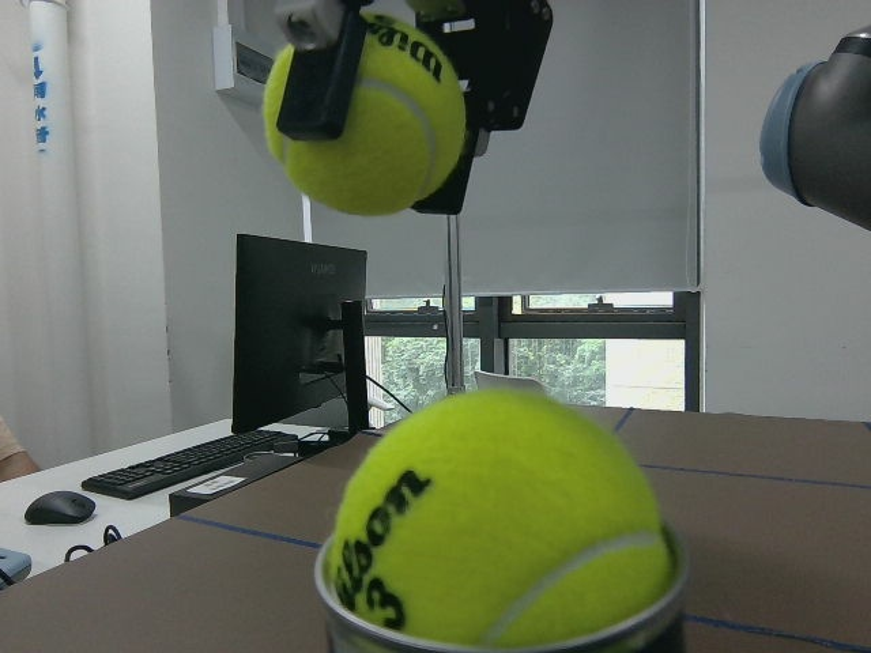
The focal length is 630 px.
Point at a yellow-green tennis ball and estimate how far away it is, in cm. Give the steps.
Position in the image: (398, 148)
Edge pixels: (275, 156), (458, 81)
Apparent span = √((458 - 275)² + (156 - 81)²) = 198 px
Physical span ≈ 6.4 cm
Distance from the camera = focal length × physical span / apparent span = 630 × 6.4 / 198 = 20.4 cm
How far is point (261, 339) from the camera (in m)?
1.032
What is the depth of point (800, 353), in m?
2.169
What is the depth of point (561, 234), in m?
2.546
